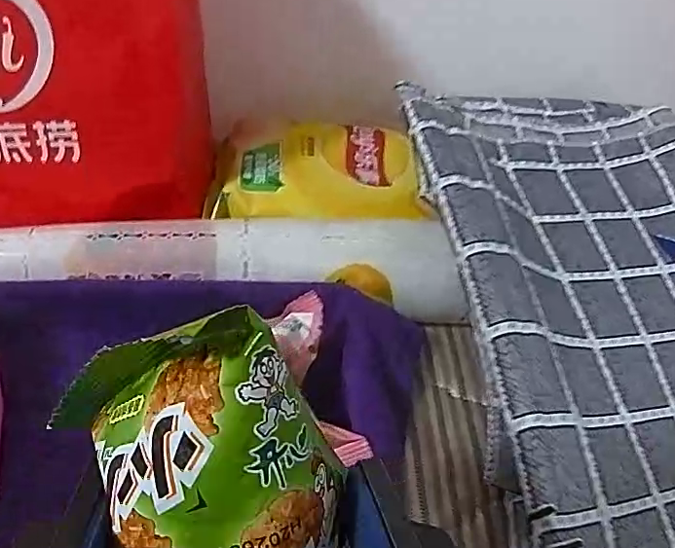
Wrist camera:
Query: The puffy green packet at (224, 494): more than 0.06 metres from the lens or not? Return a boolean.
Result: True
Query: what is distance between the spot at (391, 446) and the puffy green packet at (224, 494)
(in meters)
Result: 0.162 metres
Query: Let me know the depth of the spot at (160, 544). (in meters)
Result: 0.088 metres
